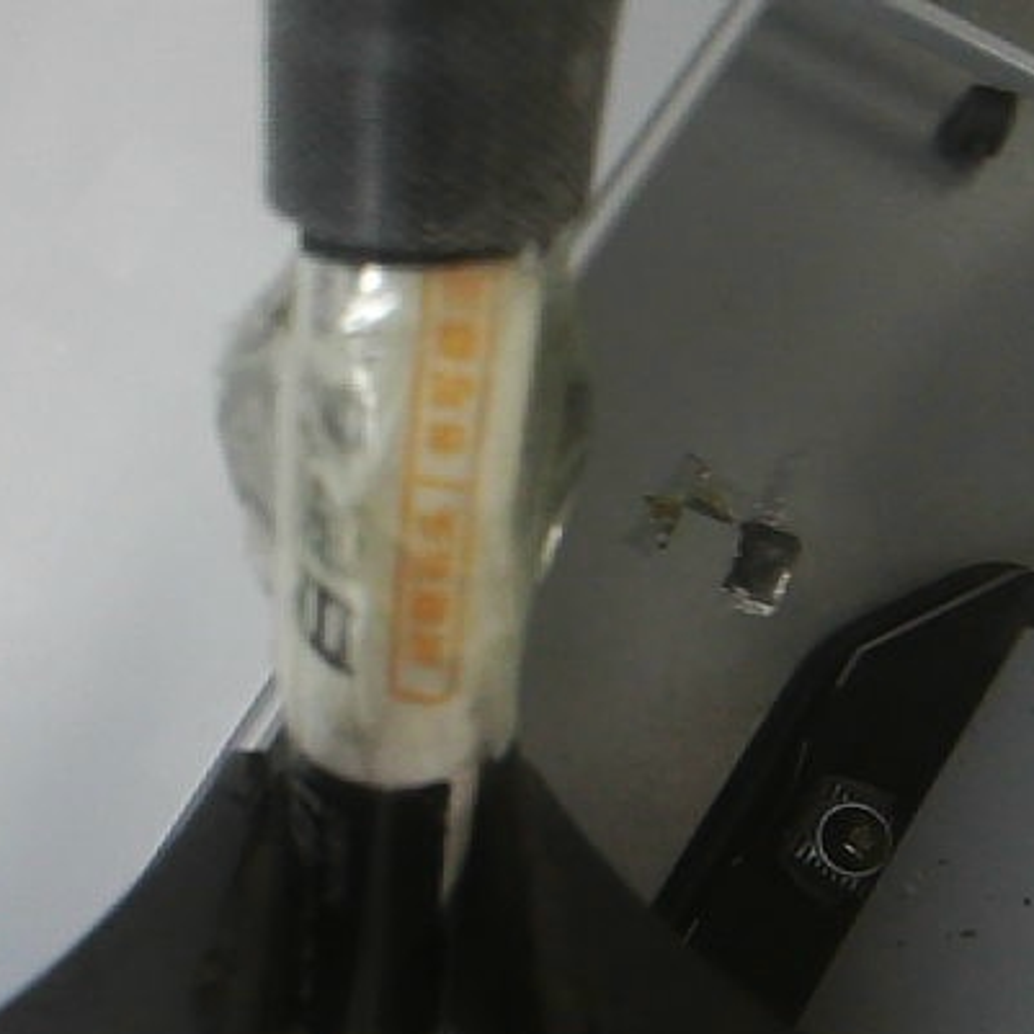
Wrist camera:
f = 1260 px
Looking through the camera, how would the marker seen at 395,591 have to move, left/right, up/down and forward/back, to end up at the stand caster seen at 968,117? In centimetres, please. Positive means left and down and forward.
(-48.7, -37.4, 97.6)

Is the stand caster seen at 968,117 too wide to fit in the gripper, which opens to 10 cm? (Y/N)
N

